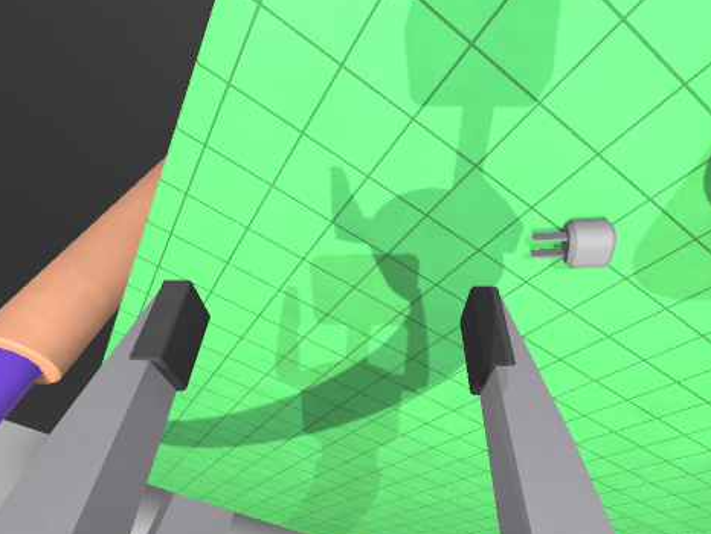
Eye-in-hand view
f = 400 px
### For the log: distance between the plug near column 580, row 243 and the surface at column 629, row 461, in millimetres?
around 347 mm

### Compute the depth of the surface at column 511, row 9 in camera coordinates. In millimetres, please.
around 163 mm

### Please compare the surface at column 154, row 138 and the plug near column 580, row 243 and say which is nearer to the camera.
the plug near column 580, row 243

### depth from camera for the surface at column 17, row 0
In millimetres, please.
around 1113 mm

